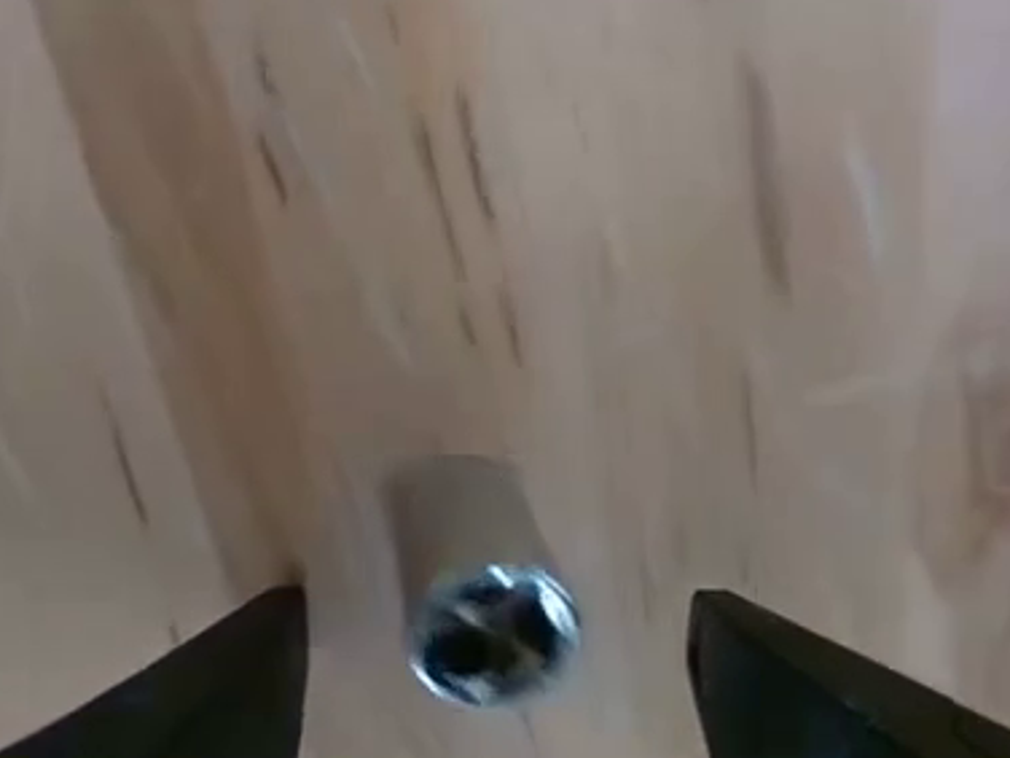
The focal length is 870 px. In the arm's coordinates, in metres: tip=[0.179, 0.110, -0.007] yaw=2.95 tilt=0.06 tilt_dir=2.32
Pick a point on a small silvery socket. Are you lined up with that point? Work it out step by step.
Small silvery socket: pixel (490, 611)
Going straight down, the gripper lands at: (501, 605)
Offset right in the picture ≈ -0.005 m
Offset up in the picture ≈ 0.015 m
Picture right, in the arm's axes = (cos(yaw), sin(yaw)) = (cos(2.95), sin(2.95)) = (-0.982, 0.190)
Picture up, in the arm's axes = (-sin(yaw), cos(yaw)) = (-0.190, -0.982)
Move = offset right · picture right + offset up · picture up = -0.005 · (-0.982, 0.190) + 0.015 · (-0.190, -0.982) = (0.002, -0.016) m
Target = tip + move = (0.179, 0.110) + (0.002, -0.016) = (0.181, 0.094) m
Distance to move = √(0.002² + (-0.016)²) = 0.016 m
Lined up (within 0.02 m)? 0.016 < 0.02, so yes
